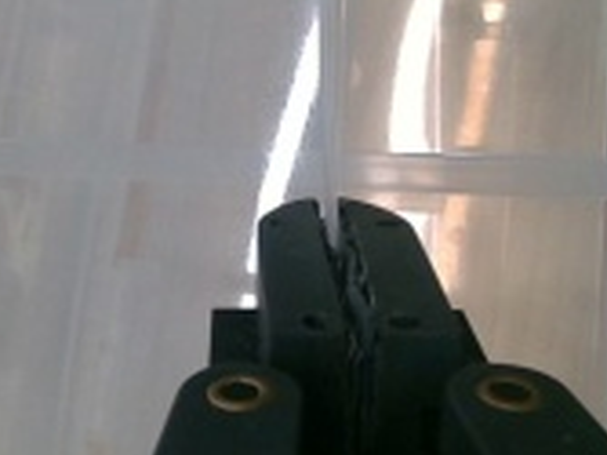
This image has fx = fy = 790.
[request] how far is it pixel x=398, y=431 to pixel x=267, y=322
Measure in mm.
[reply] 17 millimeters
[request] which is nearer, pixel x=288, y=282 or pixel x=467, y=143
[reply] pixel x=288, y=282
[request] Depth to pixel x=281, y=413, please. Measure in mm.
[reply] 71 millimeters
[request] Determine whether pixel x=267, y=322 is located at a distance greater than 200 millimeters from the camera.
[reply] no
[request] Which one's nearer, pixel x=503, y=41 or pixel x=398, y=431?
[reply] pixel x=398, y=431
